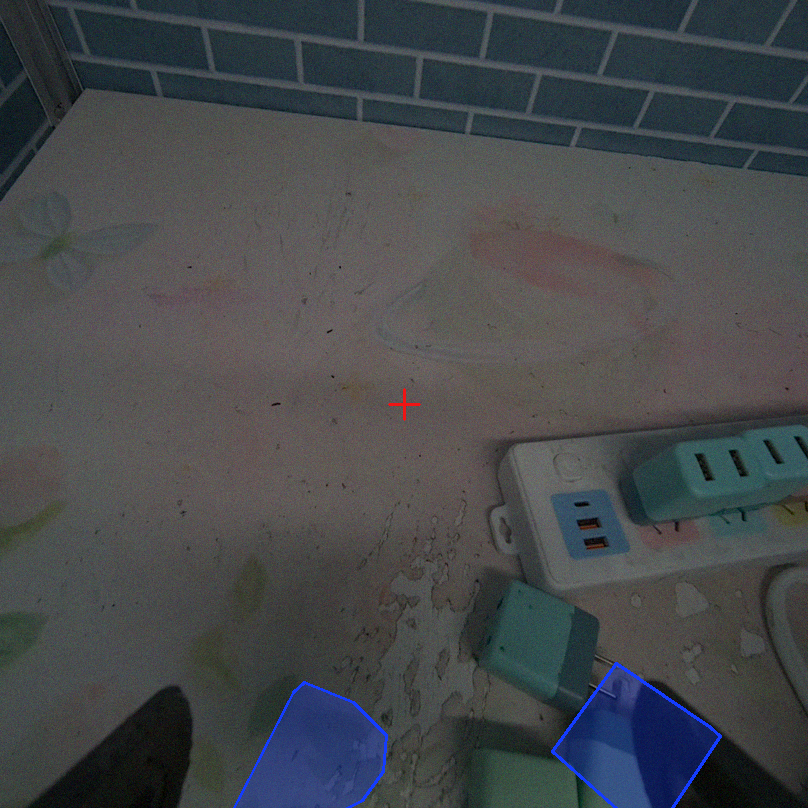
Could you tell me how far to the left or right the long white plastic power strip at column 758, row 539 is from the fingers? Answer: 196 mm right
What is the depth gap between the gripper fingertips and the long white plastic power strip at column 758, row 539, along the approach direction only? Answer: approximately 135 mm
